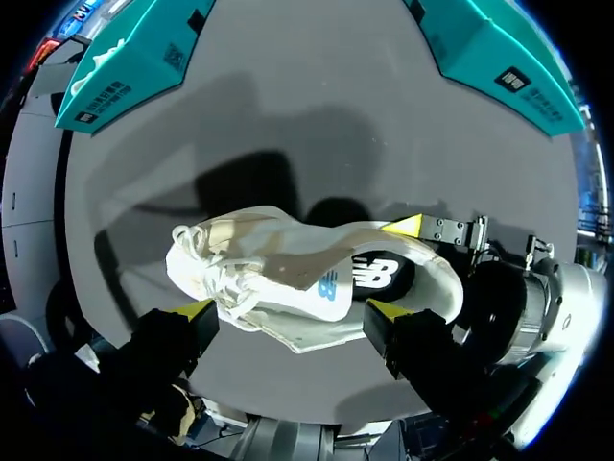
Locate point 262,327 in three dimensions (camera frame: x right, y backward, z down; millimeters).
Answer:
(-27, -132, 69)

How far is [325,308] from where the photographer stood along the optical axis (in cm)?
13.8

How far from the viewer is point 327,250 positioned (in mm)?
136

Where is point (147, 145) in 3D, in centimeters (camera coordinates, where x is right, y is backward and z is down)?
(-25.3, -24.4, -13.9)

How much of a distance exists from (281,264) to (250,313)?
4.8 centimetres

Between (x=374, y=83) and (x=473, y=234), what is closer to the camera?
(x=473, y=234)

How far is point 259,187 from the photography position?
0.23 m

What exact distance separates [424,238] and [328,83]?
0.675 feet

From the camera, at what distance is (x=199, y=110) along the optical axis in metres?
0.23

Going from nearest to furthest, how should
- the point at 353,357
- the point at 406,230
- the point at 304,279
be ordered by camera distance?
the point at 304,279, the point at 406,230, the point at 353,357

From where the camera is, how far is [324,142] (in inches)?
8.27

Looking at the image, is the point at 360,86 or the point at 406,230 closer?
the point at 406,230

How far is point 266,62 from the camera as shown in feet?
0.67

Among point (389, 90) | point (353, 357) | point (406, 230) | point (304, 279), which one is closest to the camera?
point (304, 279)

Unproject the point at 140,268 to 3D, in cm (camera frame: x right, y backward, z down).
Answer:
(-27.9, -27.0, 6.7)

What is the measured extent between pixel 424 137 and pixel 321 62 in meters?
0.16

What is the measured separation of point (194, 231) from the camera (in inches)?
6.64

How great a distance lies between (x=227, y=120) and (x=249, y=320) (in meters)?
0.23

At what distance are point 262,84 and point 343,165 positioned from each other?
0.497 feet

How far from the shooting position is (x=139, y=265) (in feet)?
0.89

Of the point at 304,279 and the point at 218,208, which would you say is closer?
the point at 304,279

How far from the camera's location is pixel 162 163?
9.52 inches

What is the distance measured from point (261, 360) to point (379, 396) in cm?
20.9
